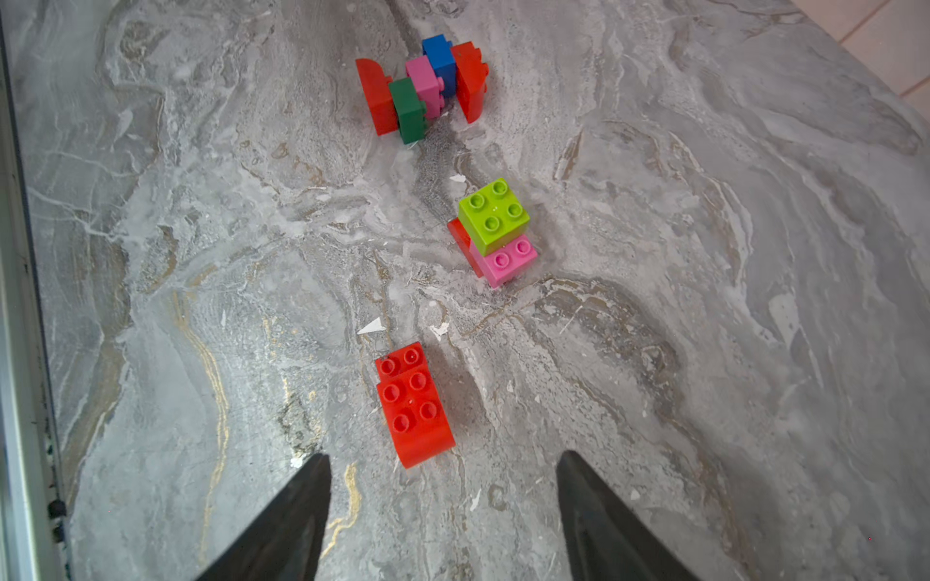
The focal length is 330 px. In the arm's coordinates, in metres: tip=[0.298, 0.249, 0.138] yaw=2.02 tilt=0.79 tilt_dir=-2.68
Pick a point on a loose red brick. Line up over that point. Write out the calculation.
Loose red brick: at (413, 402)
Going straight down, the gripper lands at: (450, 439)
Offset right in the picture ≈ -0.021 m
Offset up in the picture ≈ 0.018 m
Picture right, in the arm's axes = (cos(yaw), sin(yaw)) = (cos(2.02), sin(2.02)) = (-0.434, 0.901)
Picture up, in the arm's axes = (-sin(yaw), cos(yaw)) = (-0.901, -0.434)
Move = offset right * picture right + offset up * picture up = -0.021 * (-0.434, 0.901) + 0.018 * (-0.901, -0.434) = (-0.007, -0.027) m
Target = tip + move = (0.298, 0.249) + (-0.007, -0.027) = (0.291, 0.222) m
Length of the move = sqrt((-0.007)^2 + (-0.027)^2) = 0.028 m
Already lined up (within 0.02 m)? 0.028 >= 0.02, so no
